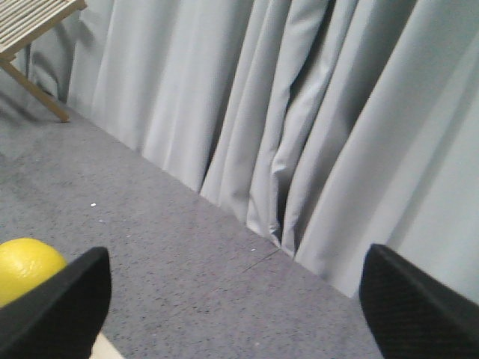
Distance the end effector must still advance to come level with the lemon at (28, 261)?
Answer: 0.193 m more.
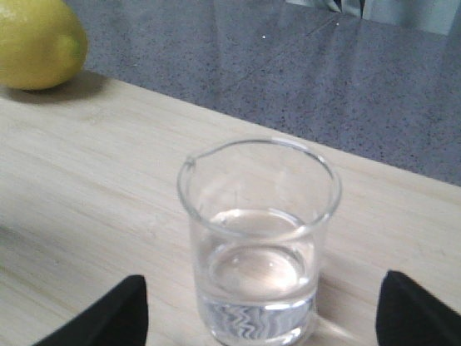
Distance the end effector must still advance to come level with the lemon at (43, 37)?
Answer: 0.166 m more.
